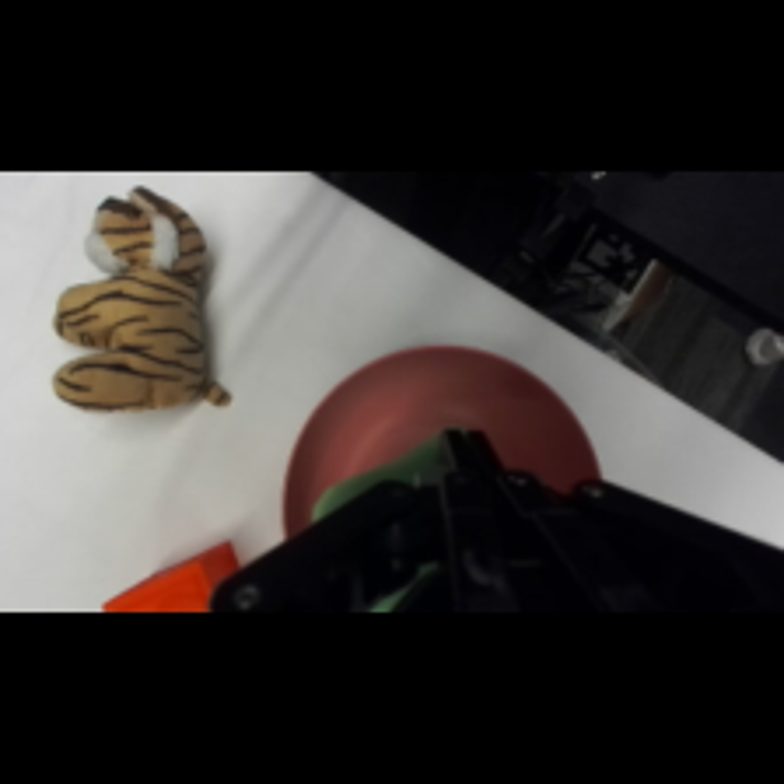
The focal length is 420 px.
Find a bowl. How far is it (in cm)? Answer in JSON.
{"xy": [439, 411], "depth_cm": 27.6}
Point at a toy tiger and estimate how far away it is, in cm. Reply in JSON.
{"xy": [138, 306], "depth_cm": 23.3}
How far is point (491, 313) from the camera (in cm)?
29.8
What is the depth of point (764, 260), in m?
0.291
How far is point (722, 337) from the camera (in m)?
1.494
